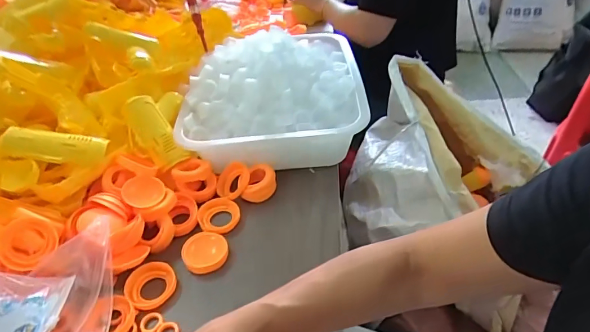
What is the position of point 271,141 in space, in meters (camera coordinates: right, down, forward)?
(-0.033, -0.035, 0.562)

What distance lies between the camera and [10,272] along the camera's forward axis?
0.429 meters

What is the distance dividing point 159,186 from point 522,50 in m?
2.187

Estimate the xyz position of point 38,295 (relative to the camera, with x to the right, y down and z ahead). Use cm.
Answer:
(-27.0, 13.6, 41.7)

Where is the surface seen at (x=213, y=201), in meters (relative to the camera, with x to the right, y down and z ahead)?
(-0.119, 0.052, 0.575)

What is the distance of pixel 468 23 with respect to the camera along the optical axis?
2.296 meters

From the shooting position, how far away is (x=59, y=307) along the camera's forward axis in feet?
1.382

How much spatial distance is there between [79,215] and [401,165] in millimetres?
468

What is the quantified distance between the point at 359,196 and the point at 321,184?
99 millimetres

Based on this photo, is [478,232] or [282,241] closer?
[478,232]

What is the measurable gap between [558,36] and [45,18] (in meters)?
2.335

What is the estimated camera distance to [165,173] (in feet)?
1.909

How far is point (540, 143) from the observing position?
1660mm

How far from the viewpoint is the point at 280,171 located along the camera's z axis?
623 mm

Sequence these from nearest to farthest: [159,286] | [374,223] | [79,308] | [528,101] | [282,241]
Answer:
1. [79,308]
2. [159,286]
3. [282,241]
4. [374,223]
5. [528,101]

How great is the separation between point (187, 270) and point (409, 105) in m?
0.404

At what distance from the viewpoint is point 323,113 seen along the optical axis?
60.3 cm

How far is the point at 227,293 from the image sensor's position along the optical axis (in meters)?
0.499

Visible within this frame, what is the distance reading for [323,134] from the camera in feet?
1.840

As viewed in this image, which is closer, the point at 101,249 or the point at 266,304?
the point at 266,304

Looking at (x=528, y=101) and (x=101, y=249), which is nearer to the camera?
(x=101, y=249)

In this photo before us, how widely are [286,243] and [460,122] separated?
0.363 m

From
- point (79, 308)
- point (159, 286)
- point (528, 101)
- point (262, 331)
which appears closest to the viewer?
point (262, 331)
